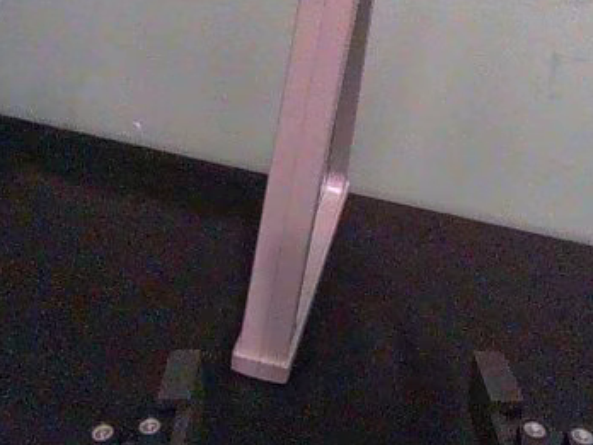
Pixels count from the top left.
distance camera to pixel <525, 111>: 39.6 centimeters
distance camera to pixel <69, 297>: 32.6 centimeters
real distance pixel <525, 111> to pixel <443, 248>: 9.6 centimeters
est. distance pixel <69, 297> to pixel <583, 421>: 24.3 centimeters
closer to camera (pixel <380, 440> vs pixel <184, 17>): pixel <380, 440>
pixel <186, 369> camera depth: 15.8 centimeters
pixel <380, 440> distance from pixel <186, 369>: 14.9 centimeters
